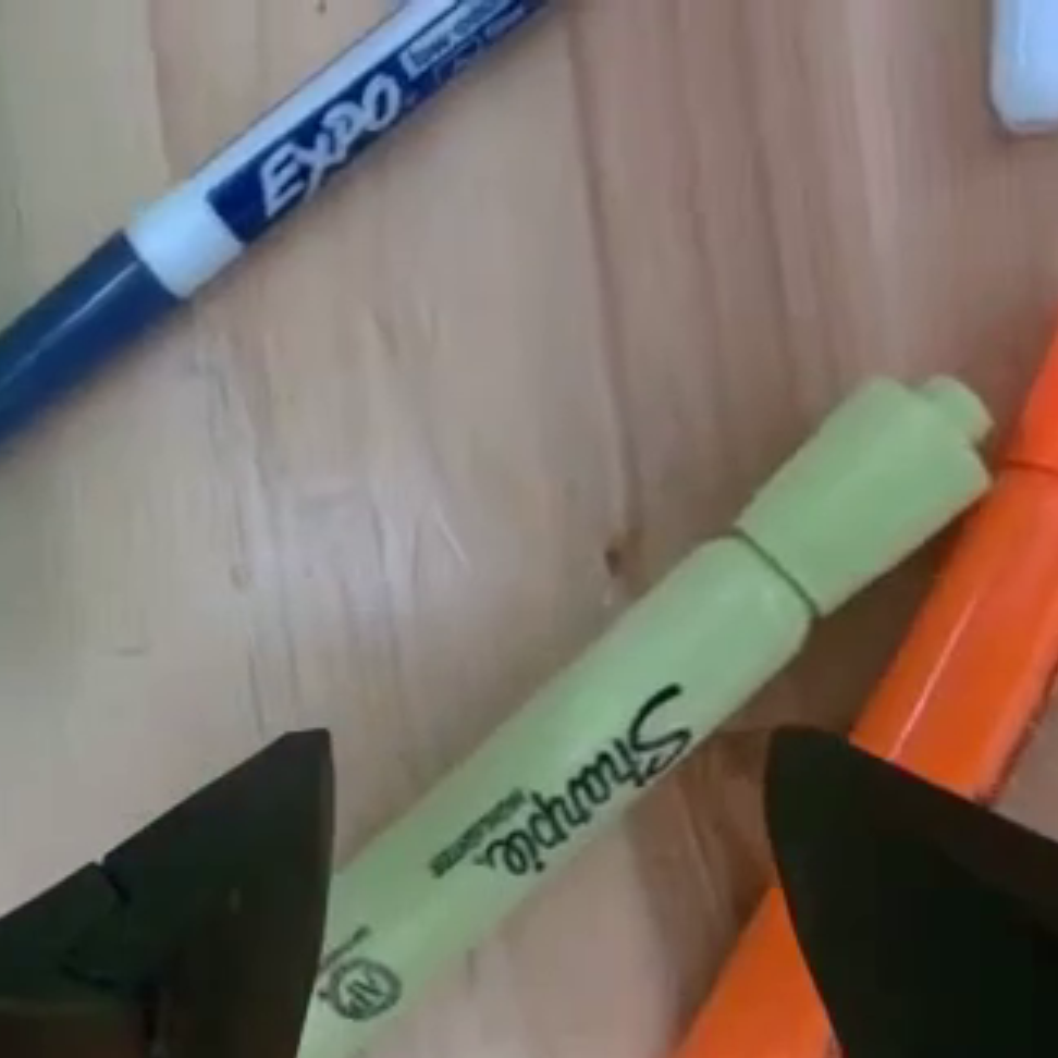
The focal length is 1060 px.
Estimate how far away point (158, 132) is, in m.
0.140
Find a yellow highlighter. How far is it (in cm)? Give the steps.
Pixel: (605, 726)
Edges: (572, 668), (666, 772)
Size in pixels = √((666 - 572)² + (772 - 668)²) = 140 px
Actual size ≈ 1.6 cm
Distance = focal length × actual size / size in pixels = 1060 × 1.6 / 140 = 12.1 cm
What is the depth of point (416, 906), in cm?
12.5
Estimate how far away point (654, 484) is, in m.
0.133
